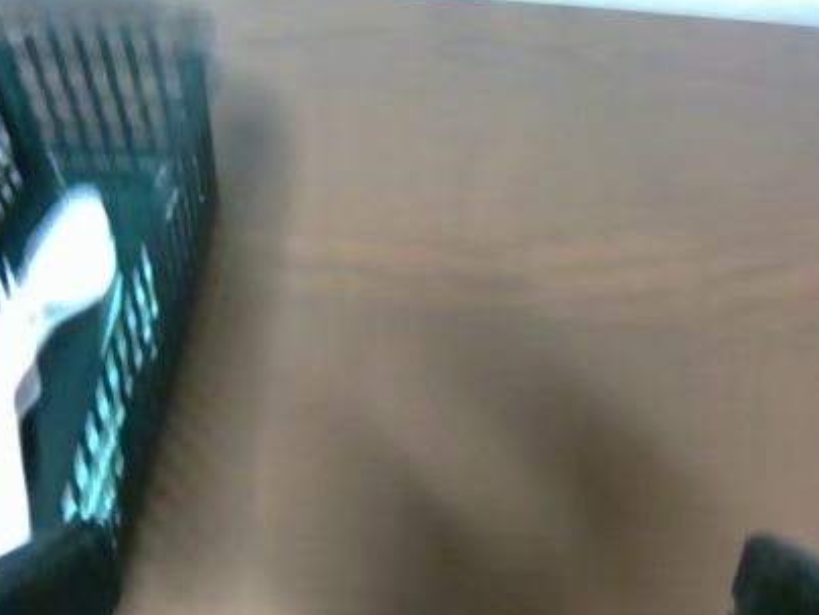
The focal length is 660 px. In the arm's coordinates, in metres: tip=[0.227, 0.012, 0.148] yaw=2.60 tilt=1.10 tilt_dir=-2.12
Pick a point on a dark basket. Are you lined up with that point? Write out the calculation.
Dark basket: at (90, 70)
Spot straight below the gripper: below the picture
Error right in the picture ≈ -0.163 m
Error up in the picture ≈ 0.269 m
Picture right, in the arm's axes = (cos(yaw), sin(yaw)) = (cos(2.60), sin(2.60)) = (-0.857, 0.516)
Picture up, in the arm's axes = (-sin(yaw), cos(yaw)) = (-0.516, -0.857)
Move = error right × picture right + error up × picture up = -0.163 × (-0.857, 0.516) + 0.269 × (-0.516, -0.857) = (0.001, -0.315) m
Target = tip + move = (0.227, 0.012) + (0.001, -0.315) = (0.228, -0.303) m
Length of the move = √(0.001² + (-0.315)²) = 0.315 m
Lined up (within 0.02 m)? 0.315 ≥ 0.02, so no
